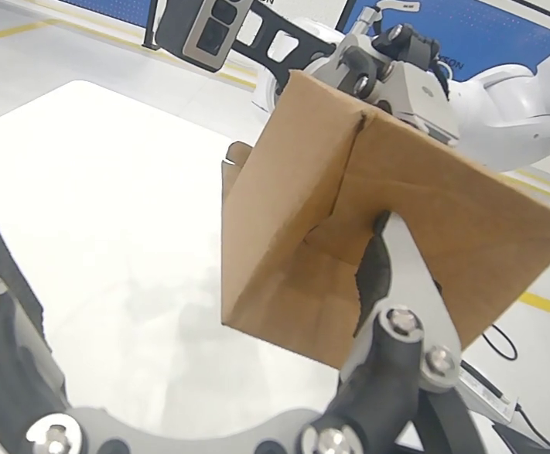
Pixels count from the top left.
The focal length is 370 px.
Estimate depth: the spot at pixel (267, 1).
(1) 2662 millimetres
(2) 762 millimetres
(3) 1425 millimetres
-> (1)
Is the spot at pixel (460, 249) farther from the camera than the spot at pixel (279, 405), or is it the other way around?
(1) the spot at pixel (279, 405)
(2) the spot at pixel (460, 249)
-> (1)
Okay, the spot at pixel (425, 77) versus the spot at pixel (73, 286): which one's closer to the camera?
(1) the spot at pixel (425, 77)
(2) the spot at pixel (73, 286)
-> (1)
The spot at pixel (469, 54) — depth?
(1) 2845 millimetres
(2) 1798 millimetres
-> (1)
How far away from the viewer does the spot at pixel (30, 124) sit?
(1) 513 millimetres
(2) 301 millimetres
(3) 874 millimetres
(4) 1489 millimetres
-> (1)
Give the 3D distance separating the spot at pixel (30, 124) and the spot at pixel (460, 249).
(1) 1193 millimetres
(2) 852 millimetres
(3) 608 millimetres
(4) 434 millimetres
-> (3)
